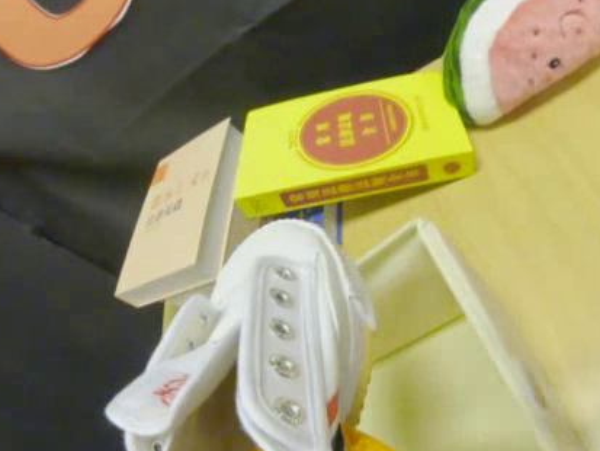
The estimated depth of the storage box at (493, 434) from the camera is 29.5 cm.
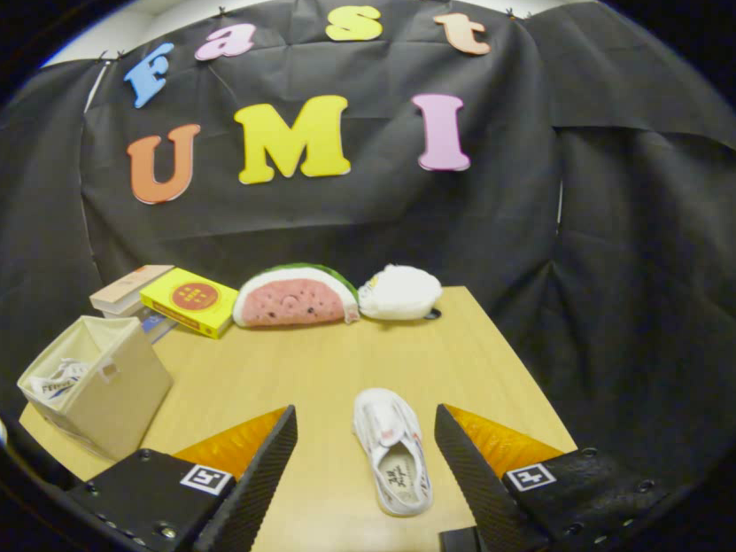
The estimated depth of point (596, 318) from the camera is 67.1 cm.
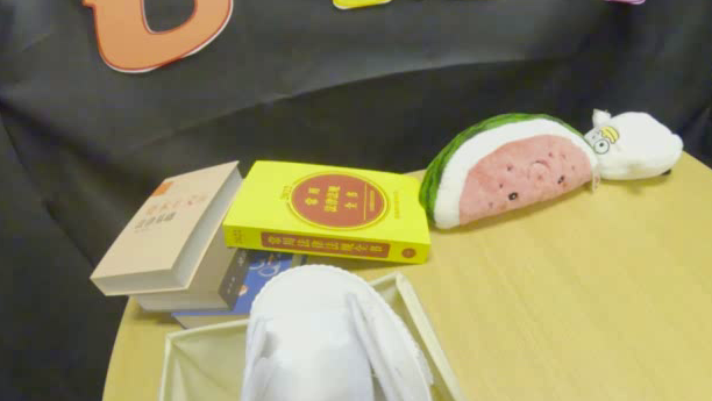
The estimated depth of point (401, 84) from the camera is 70.2 cm.
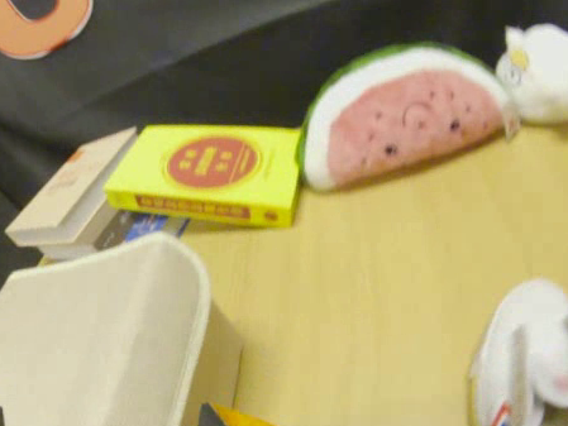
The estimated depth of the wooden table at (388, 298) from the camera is 38.5 cm.
